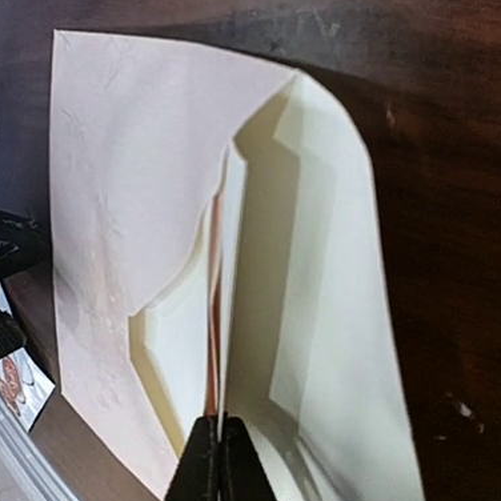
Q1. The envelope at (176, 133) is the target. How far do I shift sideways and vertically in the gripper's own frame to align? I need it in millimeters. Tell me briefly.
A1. It's 10 millimetres to the left and 59 millimetres up.

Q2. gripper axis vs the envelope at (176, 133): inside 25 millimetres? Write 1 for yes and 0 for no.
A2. 0

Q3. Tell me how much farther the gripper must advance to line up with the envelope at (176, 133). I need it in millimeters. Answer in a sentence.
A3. The remaining forward travel before the fingers are even with the envelope at (176, 133) is 37 millimetres.

